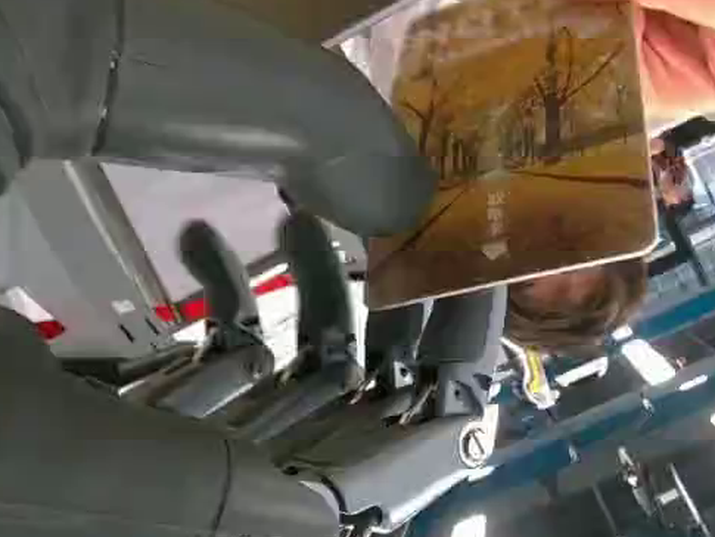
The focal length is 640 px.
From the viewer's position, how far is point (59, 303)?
4.688ft

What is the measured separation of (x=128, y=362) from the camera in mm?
1433

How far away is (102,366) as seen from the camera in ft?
4.619

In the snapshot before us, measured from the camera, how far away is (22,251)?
1436 millimetres
